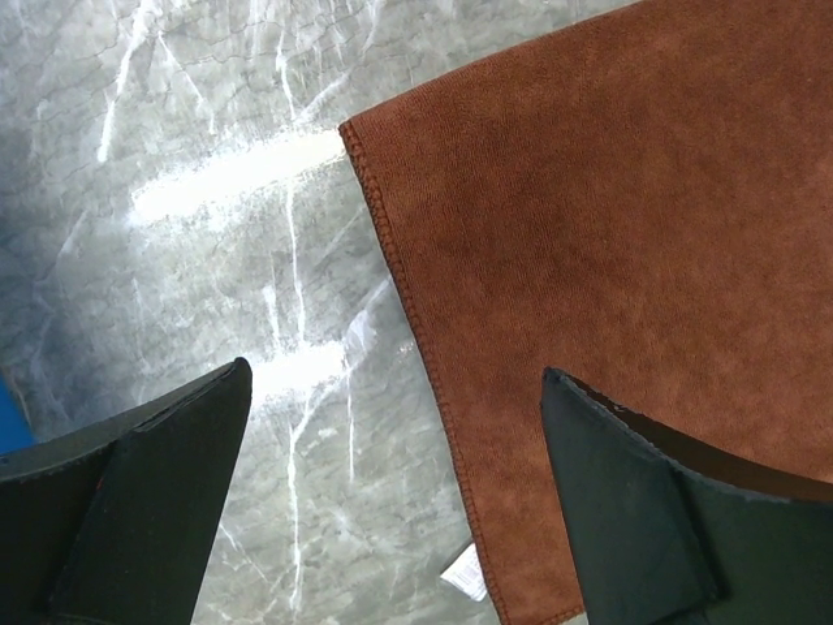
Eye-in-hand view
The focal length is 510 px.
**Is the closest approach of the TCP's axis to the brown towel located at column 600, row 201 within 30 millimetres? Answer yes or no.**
No

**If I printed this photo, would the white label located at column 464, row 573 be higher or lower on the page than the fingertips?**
Lower

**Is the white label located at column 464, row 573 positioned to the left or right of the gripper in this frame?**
Right

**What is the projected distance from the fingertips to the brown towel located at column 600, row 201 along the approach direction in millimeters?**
99 millimetres

